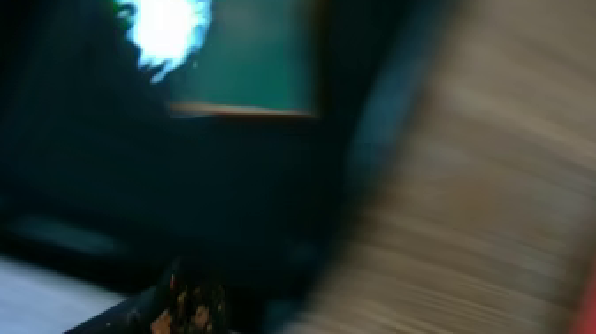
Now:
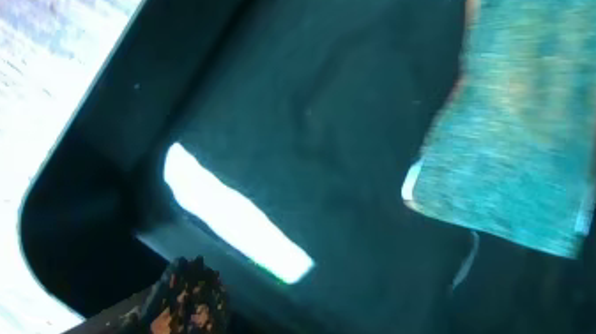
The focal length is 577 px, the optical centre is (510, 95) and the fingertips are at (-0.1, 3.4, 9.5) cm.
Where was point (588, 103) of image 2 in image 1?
[302, 16]
